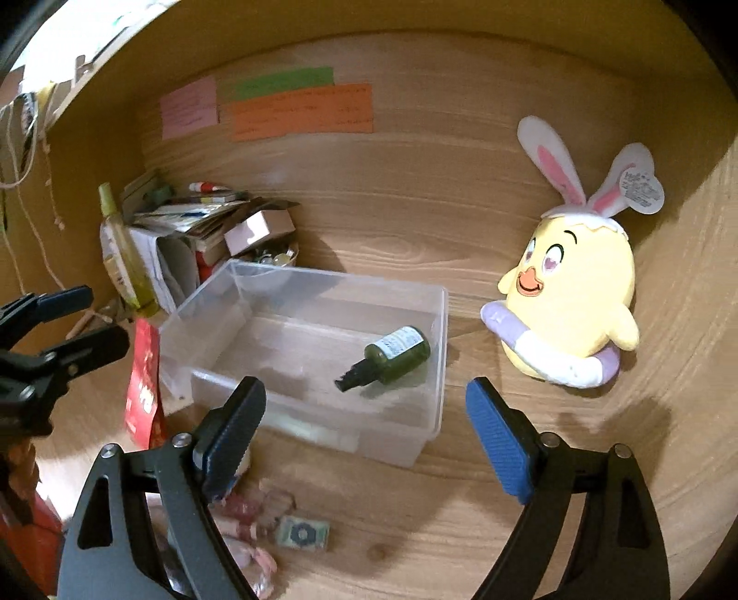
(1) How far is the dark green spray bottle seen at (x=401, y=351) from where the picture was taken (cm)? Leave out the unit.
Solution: 25.1
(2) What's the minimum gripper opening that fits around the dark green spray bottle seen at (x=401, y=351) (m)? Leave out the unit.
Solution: 0.040
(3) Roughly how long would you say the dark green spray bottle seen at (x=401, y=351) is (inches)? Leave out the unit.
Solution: 3.7
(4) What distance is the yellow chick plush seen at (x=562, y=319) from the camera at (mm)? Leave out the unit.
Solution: 197
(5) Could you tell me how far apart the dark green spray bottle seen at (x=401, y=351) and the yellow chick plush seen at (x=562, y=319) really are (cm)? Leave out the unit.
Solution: 14.7
